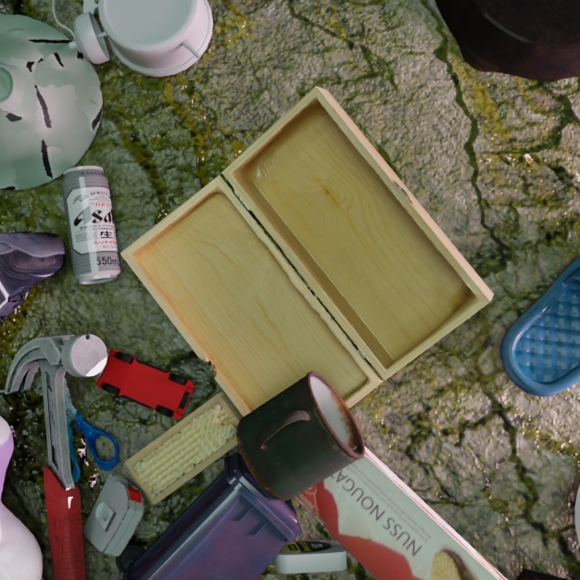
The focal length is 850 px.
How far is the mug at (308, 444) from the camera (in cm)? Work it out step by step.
Edges: (246, 467), (347, 407)
Physical size ≈ 9.9 cm
Size in pixels = √((347 − 246)² + (467 − 407)²) = 117 px
Distance = focal length × physical size ÷ size in pixels = 850 × 9.9 ÷ 117 = 71.9 cm
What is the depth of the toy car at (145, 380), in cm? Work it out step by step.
Edges: (104, 367), (189, 402)
Physical size ≈ 8.6 cm
Size in pixels = √((189 − 104)² + (402 − 367)²) = 92 px
Distance = focal length × physical size ÷ size in pixels = 850 × 8.6 ÷ 92 = 79.5 cm
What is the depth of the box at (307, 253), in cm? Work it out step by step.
Edges: (227, 166), (394, 375)
Physical size ≈ 24.9 cm
Size in pixels = √((394 − 227)² + (375 − 166)²) = 268 px
Distance = focal length × physical size ÷ size in pixels = 850 × 24.9 ÷ 268 = 79.0 cm
